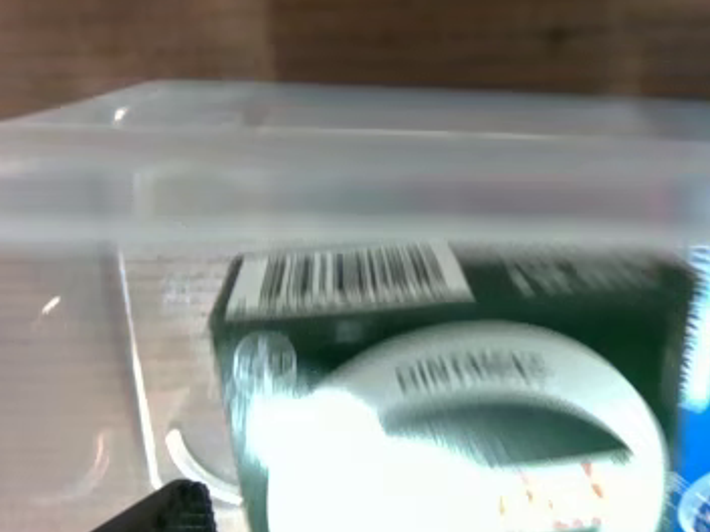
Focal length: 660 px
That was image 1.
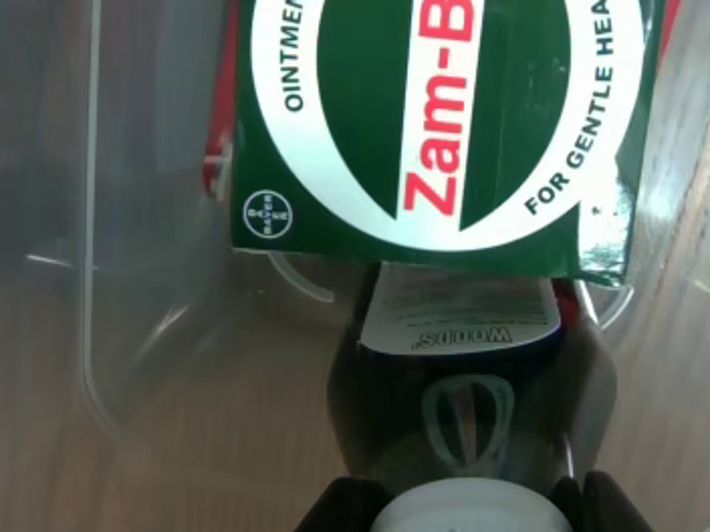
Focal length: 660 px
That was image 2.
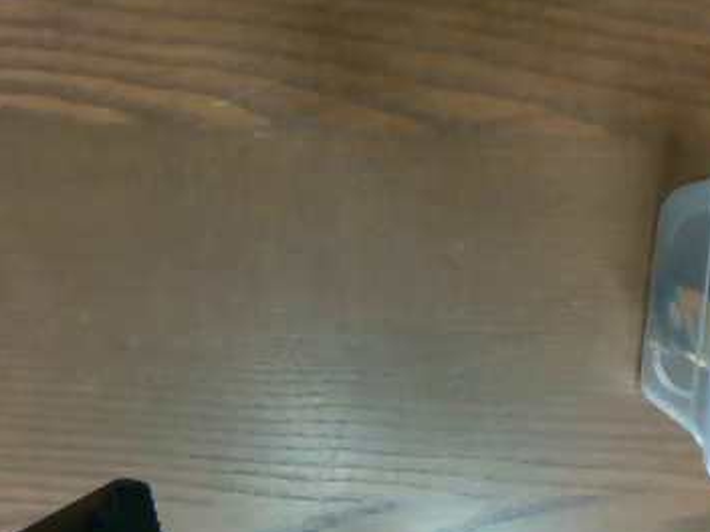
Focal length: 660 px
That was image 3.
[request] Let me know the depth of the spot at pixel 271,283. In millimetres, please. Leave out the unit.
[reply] 321
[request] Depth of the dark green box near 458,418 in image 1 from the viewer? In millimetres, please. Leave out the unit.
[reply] 84
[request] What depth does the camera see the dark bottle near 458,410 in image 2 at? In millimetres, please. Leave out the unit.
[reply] 92
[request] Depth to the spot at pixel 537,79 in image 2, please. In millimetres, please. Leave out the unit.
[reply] 91
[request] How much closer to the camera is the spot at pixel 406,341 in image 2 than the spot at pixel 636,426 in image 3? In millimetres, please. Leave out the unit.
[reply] 213
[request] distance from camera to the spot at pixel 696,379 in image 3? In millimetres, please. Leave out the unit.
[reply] 238
